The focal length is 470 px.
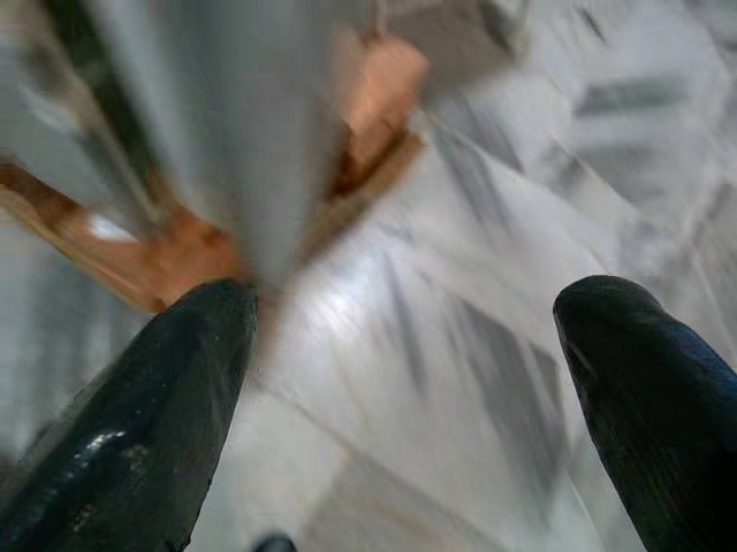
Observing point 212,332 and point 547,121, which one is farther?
point 547,121

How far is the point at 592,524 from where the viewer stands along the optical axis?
712mm

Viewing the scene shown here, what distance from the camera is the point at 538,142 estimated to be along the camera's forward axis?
0.983 metres

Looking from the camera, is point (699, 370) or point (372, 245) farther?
point (372, 245)

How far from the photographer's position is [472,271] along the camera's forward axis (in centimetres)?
84.9

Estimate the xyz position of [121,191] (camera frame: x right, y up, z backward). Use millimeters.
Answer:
(-235, 75, -448)

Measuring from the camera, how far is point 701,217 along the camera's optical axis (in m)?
0.984

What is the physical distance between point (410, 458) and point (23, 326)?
0.604 metres

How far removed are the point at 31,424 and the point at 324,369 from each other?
40.7 cm

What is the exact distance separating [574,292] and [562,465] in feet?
2.486

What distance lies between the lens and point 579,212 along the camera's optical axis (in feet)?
3.064

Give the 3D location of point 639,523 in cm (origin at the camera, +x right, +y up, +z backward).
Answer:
(4.3, -4.1, -7.5)

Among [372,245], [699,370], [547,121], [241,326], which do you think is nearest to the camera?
[699,370]

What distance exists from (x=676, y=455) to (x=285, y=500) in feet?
2.224

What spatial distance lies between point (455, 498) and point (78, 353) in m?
0.591

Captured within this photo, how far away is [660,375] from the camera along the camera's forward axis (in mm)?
67

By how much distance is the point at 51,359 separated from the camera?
0.678 m

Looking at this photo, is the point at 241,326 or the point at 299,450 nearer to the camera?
the point at 241,326

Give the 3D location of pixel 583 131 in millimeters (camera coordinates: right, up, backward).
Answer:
(466, 300, -1017)

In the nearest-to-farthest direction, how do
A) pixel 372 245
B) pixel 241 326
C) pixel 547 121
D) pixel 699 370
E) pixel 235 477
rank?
pixel 699 370 < pixel 241 326 < pixel 235 477 < pixel 372 245 < pixel 547 121

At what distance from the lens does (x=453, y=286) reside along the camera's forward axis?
83.1 centimetres

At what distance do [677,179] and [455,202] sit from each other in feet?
1.706

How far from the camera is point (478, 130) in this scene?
0.967 m
